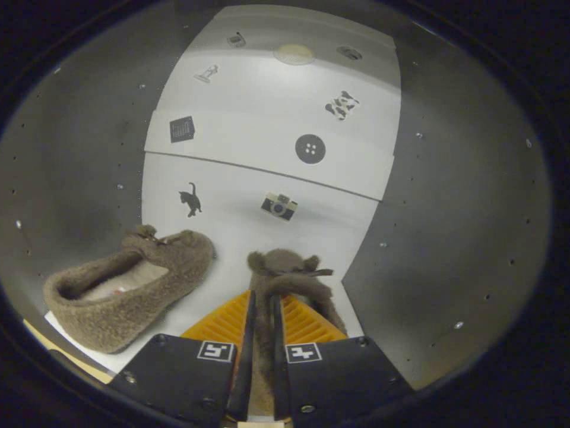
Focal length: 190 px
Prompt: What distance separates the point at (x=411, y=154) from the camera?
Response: 18.7 centimetres.

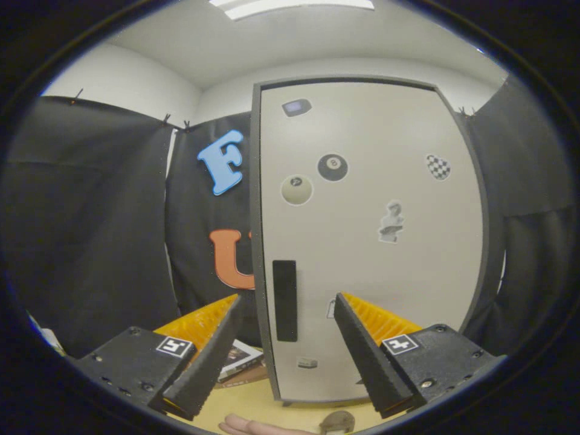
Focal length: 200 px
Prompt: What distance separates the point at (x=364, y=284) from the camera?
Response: 20.6 centimetres.

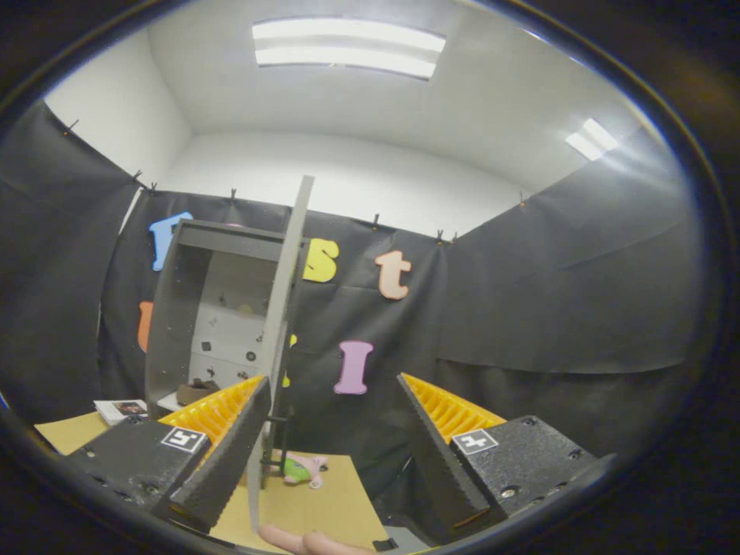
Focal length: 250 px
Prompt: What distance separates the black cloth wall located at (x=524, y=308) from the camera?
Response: 77.1 centimetres.

